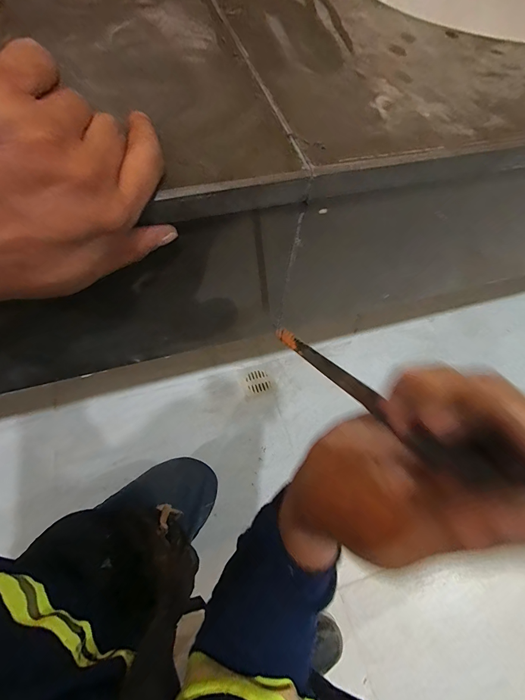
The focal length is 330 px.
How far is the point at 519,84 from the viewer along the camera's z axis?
0.275 meters

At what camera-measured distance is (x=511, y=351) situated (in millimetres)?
1168

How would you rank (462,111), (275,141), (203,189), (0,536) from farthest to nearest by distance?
(0,536)
(462,111)
(275,141)
(203,189)

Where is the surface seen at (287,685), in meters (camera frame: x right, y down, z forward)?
(0.020, 0.264, 0.262)

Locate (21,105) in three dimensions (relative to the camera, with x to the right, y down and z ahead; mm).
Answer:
(-88, -90, 122)

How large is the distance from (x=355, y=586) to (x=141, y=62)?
974 millimetres

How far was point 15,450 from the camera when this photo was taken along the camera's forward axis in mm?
879

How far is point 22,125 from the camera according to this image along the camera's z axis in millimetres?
122

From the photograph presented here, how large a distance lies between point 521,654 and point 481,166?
1100mm

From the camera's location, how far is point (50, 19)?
27.3 centimetres

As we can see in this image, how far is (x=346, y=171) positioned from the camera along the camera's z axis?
0.681 feet

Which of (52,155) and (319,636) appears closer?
(52,155)

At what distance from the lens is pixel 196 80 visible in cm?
24.3

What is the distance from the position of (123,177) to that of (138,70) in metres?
0.150

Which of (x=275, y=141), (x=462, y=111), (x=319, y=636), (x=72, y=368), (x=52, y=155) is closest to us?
(x=52, y=155)

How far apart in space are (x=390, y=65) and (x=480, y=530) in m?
0.341

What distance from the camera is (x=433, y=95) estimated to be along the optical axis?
0.842 feet

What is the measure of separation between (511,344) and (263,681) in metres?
1.299

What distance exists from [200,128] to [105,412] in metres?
0.881

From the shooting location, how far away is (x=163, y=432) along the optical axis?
0.911 m

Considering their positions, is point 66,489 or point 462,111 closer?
point 462,111

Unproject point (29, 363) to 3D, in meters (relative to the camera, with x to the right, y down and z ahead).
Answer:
(-0.204, 0.012, 0.293)

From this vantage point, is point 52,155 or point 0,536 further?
point 0,536
